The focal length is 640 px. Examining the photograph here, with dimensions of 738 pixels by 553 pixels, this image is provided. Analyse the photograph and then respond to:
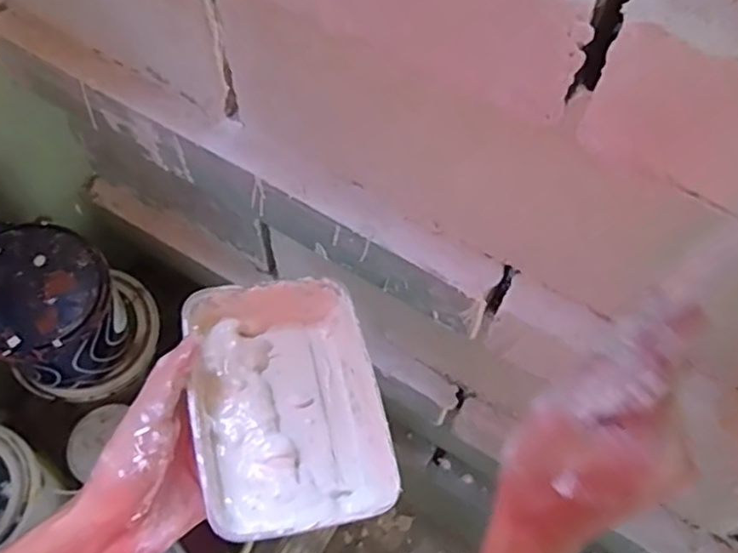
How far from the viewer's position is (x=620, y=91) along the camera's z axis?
30.0 centimetres

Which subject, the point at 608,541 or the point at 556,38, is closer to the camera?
the point at 556,38

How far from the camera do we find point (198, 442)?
37.8 cm

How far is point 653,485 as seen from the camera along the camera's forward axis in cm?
28.4

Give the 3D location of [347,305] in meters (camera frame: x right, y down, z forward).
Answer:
(-0.015, 0.021, 0.457)

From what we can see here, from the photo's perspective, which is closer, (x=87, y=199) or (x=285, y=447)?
(x=285, y=447)

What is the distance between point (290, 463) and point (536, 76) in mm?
271

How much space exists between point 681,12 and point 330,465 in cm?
32.5

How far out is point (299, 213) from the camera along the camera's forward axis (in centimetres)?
58.0

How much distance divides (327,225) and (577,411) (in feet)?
1.04

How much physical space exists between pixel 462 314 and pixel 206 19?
313 millimetres

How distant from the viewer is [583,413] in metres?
0.30

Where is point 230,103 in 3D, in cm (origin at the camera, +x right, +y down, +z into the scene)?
(-12.6, -15.8, 59.7)

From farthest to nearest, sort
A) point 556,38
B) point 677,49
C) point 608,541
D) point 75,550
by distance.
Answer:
1. point 608,541
2. point 75,550
3. point 556,38
4. point 677,49

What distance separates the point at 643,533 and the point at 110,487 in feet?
2.03

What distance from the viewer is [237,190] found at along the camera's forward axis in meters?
0.72

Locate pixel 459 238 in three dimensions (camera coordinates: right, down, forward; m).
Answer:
(0.077, -0.032, 0.546)

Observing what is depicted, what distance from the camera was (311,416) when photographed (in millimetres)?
440

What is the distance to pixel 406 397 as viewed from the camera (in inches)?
31.62

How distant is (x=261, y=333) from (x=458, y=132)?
0.20 meters

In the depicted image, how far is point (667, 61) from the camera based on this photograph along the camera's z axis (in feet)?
0.90

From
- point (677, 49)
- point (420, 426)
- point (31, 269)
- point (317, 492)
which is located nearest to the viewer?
point (677, 49)

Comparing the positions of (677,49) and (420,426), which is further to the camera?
(420,426)
